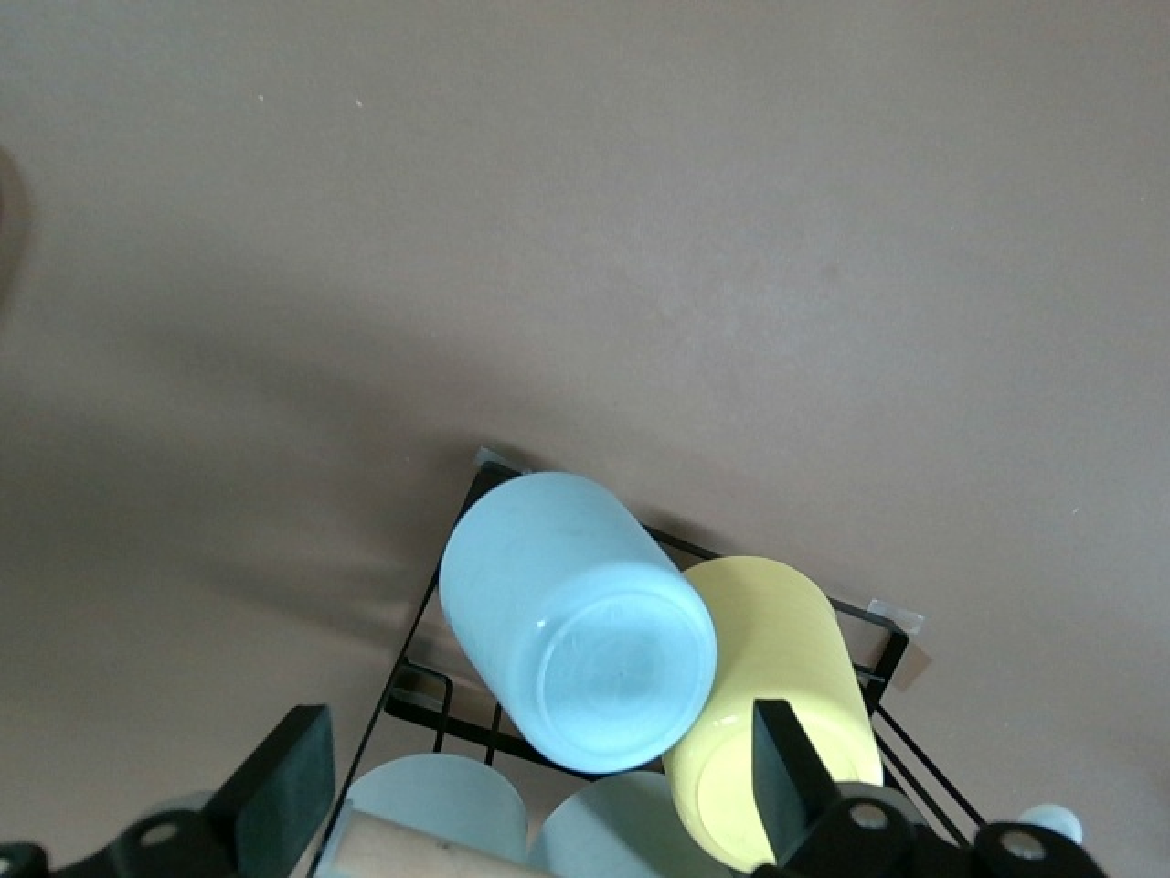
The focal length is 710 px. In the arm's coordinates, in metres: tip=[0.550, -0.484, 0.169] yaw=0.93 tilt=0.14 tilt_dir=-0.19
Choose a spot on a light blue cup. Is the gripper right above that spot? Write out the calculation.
Light blue cup: at (574, 617)
Spot straight below the gripper: (545, 668)
Gap right in the image ≈ 0.008 m
Gap up in the image ≈ 0.013 m
Image right, in the arm's axes = (cos(yaw), sin(yaw)) = (cos(0.93), sin(0.93)) = (0.598, 0.802)
Image up, in the arm's axes = (-sin(yaw), cos(yaw)) = (-0.802, 0.598)
Move = gap right × image right + gap up × image up = 0.008 × (0.598, 0.802) + 0.013 × (-0.802, 0.598) = (-0.006, 0.014) m
Goal = tip + move = (0.550, -0.484) + (-0.006, 0.014) = (0.544, -0.470) m
Distance to move = √((-0.006)² + 0.014²) = 0.015 m
Lined up (within 0.02 m)? 0.015 < 0.02, so yes
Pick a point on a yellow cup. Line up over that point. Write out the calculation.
Yellow cup: at (781, 644)
Spot straight below the gripper: (545, 668)
Gap right in the image ≈ 0.075 m
Gap up in the image ≈ -0.015 m (measured parallel to the ground, though from here the point appears above the landing spot)
Image right, in the arm's axes = (cos(yaw), sin(yaw)) = (cos(0.93), sin(0.93)) = (0.598, 0.802)
Image up, in the arm's axes = (-sin(yaw), cos(yaw)) = (-0.802, 0.598)
Move = gap right × image right + gap up × image up = 0.075 × (0.598, 0.802) + (-0.015) × (-0.802, 0.598) = (0.057, 0.051) m
Goal = tip + move = (0.550, -0.484) + (0.057, 0.051) = (0.607, -0.433) m
Distance to move = √(0.057² + 0.051²) = 0.076 m
Lined up before moving (within 0.02 m)? 0.076 ≥ 0.02, so no
